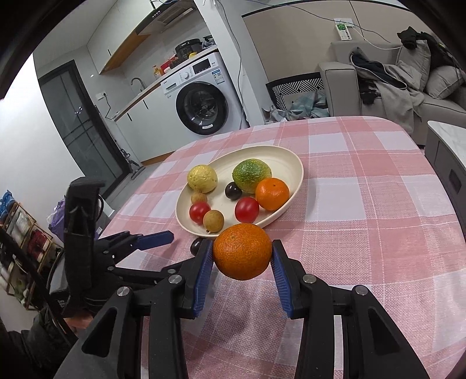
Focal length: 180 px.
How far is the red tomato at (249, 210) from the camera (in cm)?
20.2
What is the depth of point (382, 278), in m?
0.11
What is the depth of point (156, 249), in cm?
24.7
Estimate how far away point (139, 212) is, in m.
0.36
